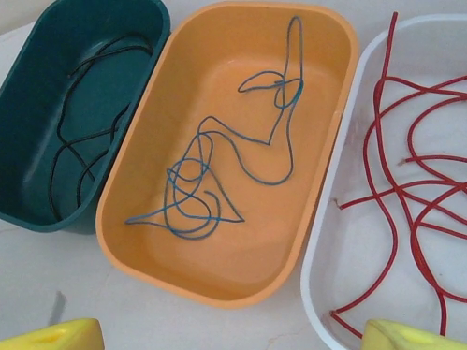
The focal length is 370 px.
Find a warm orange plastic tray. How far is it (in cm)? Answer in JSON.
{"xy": [227, 41], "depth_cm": 34.7}
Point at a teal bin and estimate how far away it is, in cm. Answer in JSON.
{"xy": [43, 151], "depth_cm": 41.1}
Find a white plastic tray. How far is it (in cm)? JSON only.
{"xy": [440, 48], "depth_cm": 27.3}
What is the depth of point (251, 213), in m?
0.319
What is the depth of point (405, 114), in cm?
30.4
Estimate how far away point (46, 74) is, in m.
0.400
